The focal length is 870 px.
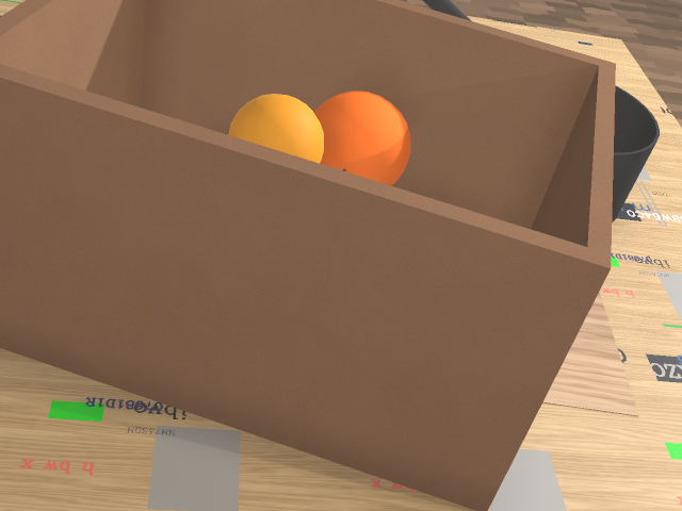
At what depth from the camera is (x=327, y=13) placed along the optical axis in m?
0.673

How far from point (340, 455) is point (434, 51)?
1.016 feet

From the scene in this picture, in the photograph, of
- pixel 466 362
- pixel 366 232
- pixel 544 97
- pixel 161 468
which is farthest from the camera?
pixel 544 97

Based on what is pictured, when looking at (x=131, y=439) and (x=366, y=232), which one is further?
(x=131, y=439)

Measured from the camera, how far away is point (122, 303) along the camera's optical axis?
55.8 centimetres

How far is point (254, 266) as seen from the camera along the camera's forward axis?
1.677ft

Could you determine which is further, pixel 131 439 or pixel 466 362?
pixel 131 439

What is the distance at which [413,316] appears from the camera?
502 mm

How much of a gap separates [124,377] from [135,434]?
0.042 metres

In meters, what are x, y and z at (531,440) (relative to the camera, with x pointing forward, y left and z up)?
(0.646, -0.140, -0.137)

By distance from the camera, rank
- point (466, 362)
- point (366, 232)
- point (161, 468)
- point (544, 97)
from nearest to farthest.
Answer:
1. point (366, 232)
2. point (466, 362)
3. point (161, 468)
4. point (544, 97)

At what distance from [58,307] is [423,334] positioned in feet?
0.801

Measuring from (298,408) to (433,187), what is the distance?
0.829 ft

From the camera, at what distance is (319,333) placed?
52.9 centimetres

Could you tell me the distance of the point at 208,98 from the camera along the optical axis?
74.6 cm

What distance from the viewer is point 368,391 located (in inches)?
21.55

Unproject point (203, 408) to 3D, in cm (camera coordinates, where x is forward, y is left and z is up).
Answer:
(59.8, 9.4, -10.5)

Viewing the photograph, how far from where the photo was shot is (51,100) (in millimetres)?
478

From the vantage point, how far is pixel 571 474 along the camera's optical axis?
0.629 metres

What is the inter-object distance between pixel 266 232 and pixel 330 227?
0.039 m

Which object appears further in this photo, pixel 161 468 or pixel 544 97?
pixel 544 97

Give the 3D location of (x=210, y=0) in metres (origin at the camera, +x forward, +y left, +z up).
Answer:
(0.692, 0.103, 0.202)

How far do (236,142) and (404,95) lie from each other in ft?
0.841
